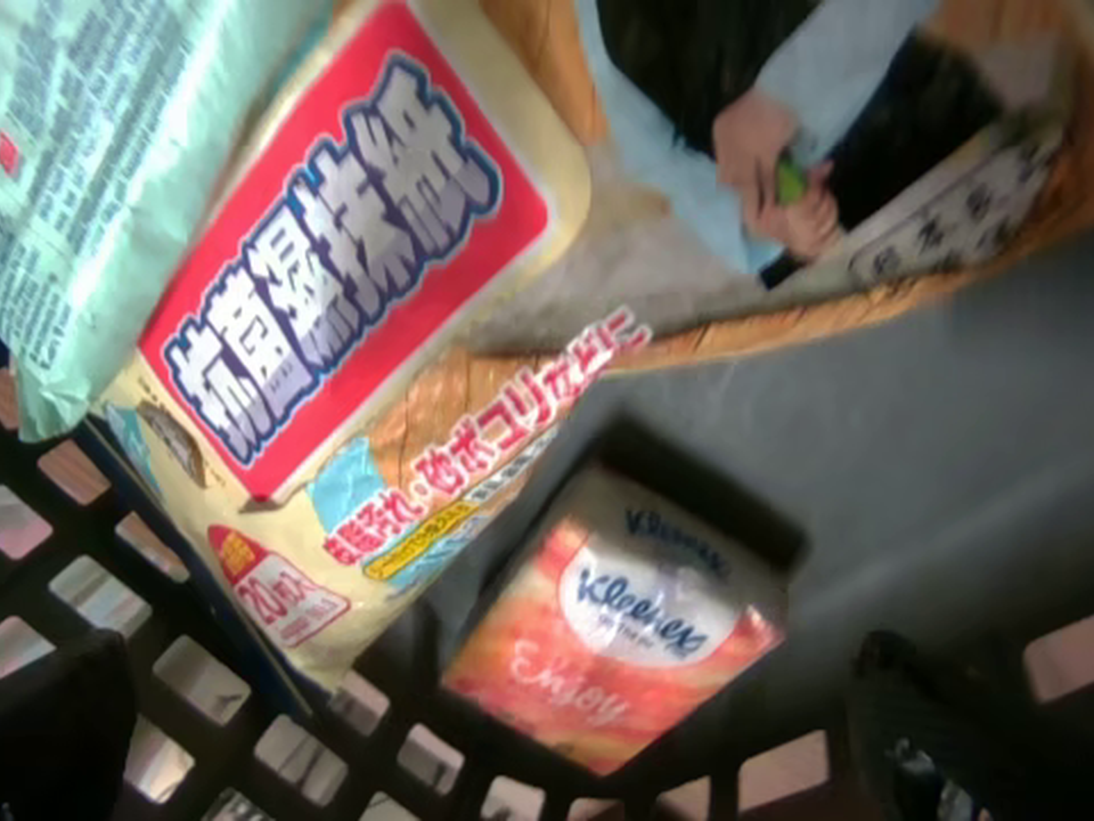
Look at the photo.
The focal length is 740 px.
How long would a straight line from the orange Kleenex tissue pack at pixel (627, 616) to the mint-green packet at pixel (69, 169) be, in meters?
0.13
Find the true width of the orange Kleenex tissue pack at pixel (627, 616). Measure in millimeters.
53
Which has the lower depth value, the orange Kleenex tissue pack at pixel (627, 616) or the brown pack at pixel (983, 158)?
brown pack
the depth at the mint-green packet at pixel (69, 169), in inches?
4
